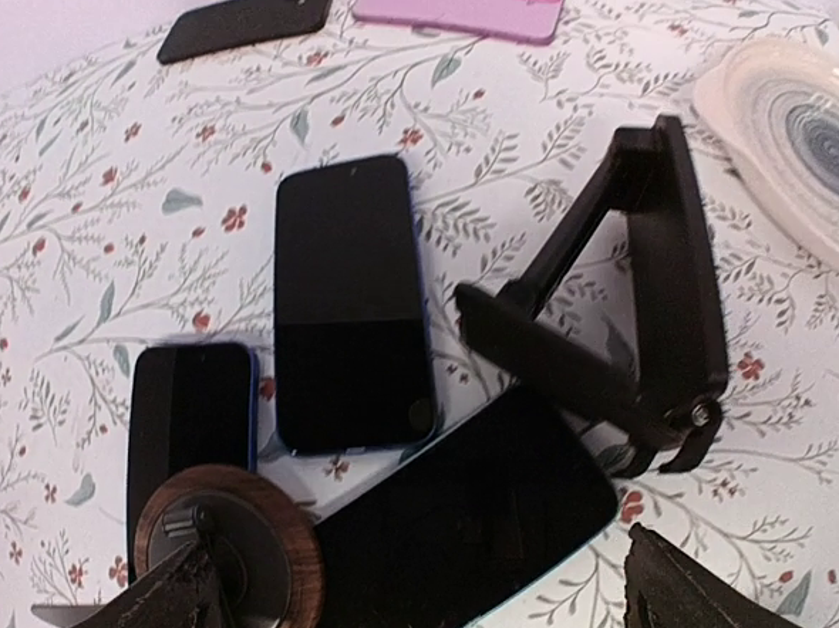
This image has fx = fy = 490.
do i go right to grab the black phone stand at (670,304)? Yes.
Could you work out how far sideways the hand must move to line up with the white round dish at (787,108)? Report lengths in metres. 0.239 metres right.
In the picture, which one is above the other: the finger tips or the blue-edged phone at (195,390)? The blue-edged phone at (195,390).
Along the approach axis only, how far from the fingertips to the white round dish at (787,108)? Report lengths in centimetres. 20.0 centimetres.
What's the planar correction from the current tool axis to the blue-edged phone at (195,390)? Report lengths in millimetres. 104 millimetres left, then 31 millimetres down.
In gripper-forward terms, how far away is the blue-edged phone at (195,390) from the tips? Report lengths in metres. 0.115 metres.
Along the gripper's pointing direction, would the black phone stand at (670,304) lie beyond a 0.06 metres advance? Yes.
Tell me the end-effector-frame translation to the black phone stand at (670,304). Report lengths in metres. 0.093 metres right, then 0.024 metres up, then 0.085 metres forward.
